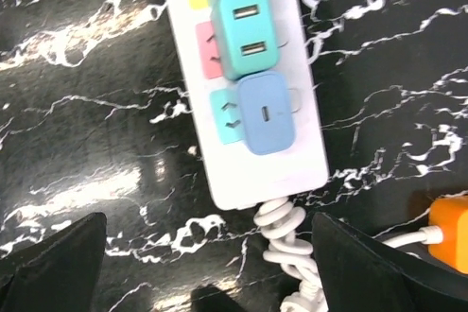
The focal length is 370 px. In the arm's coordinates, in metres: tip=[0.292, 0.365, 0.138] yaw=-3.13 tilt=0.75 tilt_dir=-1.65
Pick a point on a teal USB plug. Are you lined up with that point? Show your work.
Teal USB plug: at (242, 17)
Where the gripper would land if lowered straight down: (195, 177)
Error right in the picture: about 0.021 m
Error up in the picture: about 0.092 m
Picture right, in the arm's axes = (cos(yaw), sin(yaw)) = (cos(-3.13), sin(-3.13)) = (-1.000, -0.012)
Picture up, in the arm's axes = (-sin(yaw), cos(yaw)) = (0.012, -1.000)
Move = error right * picture right + error up * picture up = 0.021 * (-1.000, -0.012) + 0.092 * (0.012, -1.000) = (-0.020, -0.092) m
New position = tip + move = (0.292, 0.365) + (-0.020, -0.092) = (0.272, 0.273) m
Distance to move = sqrt((-0.020)^2 + (-0.092)^2) = 0.094 m
Lined up (within 0.02 m)? 0.094 >= 0.02, so no
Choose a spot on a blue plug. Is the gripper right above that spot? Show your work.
Blue plug: at (263, 95)
Where the gripper would land if lowered straight down: (195, 177)
Error right in the picture: about 0.033 m
Error up in the picture: about 0.054 m
Picture right, in the arm's axes = (cos(yaw), sin(yaw)) = (cos(-3.13), sin(-3.13)) = (-1.000, -0.012)
Picture up, in the arm's axes = (-sin(yaw), cos(yaw)) = (0.012, -1.000)
Move = error right * picture right + error up * picture up = 0.033 * (-1.000, -0.012) + 0.054 * (0.012, -1.000) = (-0.032, -0.054) m
New position = tip + move = (0.292, 0.365) + (-0.032, -0.054) = (0.260, 0.311) m
Distance to move = sqrt((-0.032)^2 + (-0.054)^2) = 0.063 m
Lined up (within 0.02 m)? 0.063 >= 0.02, so no
